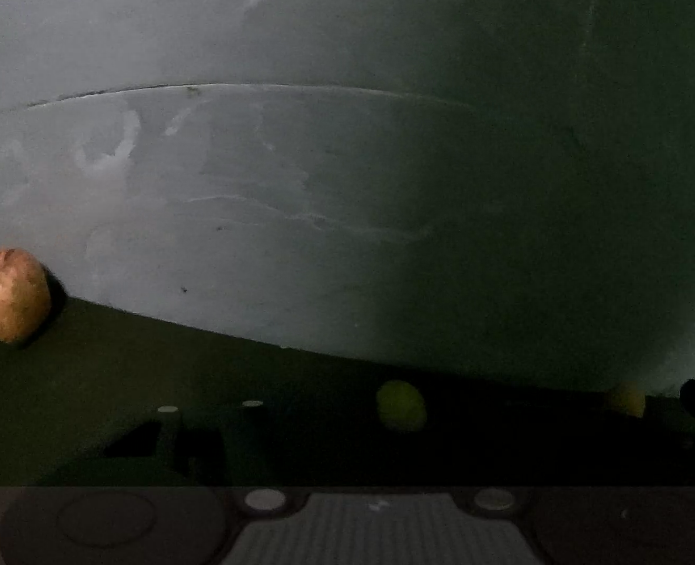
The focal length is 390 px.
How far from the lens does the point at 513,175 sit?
137 millimetres

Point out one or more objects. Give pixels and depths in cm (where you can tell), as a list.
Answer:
- wall (324, 190): 15.7 cm
- brown apple (10, 295)
- green fruit (401, 404): 17.0 cm

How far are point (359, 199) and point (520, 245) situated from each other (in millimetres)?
71

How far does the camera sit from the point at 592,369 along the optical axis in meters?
0.195

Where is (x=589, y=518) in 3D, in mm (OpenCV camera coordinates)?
(38, 38, 45)

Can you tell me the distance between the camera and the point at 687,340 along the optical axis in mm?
168

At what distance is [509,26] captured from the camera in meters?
0.103

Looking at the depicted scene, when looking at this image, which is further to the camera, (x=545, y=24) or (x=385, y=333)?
(x=385, y=333)

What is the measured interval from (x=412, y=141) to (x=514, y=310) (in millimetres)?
96

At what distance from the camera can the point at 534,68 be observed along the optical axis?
4.33 inches

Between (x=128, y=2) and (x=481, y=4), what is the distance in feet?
0.455

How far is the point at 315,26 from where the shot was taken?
115mm

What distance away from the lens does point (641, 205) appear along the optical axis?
130 millimetres

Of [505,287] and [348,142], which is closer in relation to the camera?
[348,142]

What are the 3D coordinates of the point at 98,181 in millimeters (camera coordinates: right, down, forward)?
(-132, -53, 172)

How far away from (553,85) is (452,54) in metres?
0.038

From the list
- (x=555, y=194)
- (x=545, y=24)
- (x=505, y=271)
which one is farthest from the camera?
(x=505, y=271)

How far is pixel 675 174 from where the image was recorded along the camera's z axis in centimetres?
11.7
